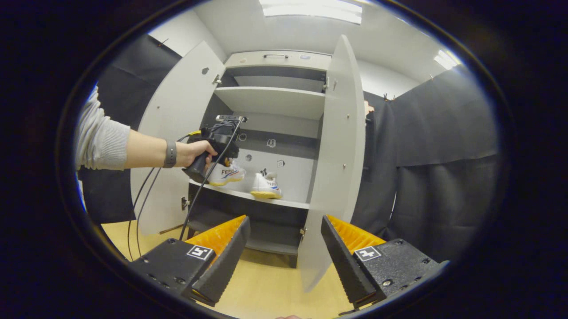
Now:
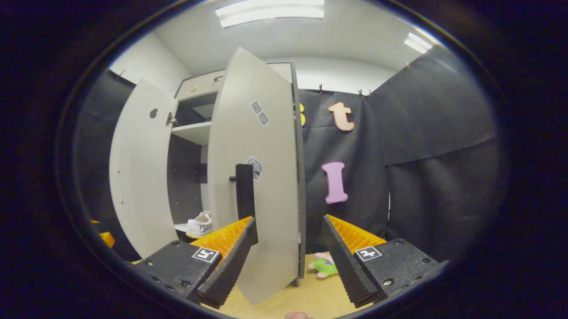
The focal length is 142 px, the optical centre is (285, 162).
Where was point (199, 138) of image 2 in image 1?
[234, 102]
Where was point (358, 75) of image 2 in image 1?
[384, 80]
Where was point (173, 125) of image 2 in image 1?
[217, 85]
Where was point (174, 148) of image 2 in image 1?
[211, 106]
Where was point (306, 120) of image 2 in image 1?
hidden
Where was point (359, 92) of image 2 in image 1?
[384, 95]
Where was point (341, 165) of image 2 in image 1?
hidden
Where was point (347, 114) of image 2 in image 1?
[370, 112]
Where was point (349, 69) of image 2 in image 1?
[378, 75]
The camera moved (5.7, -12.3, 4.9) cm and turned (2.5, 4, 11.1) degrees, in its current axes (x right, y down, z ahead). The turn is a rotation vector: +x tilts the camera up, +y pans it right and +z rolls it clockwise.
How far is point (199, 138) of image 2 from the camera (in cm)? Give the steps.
Match in image 1: (234, 102)
Lens distortion: too large to triangulate
Estimated depth ~ 56.5 cm
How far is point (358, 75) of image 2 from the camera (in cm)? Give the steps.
Match in image 1: (384, 80)
Lens distortion: too large to triangulate
Estimated depth ~ 116.5 cm
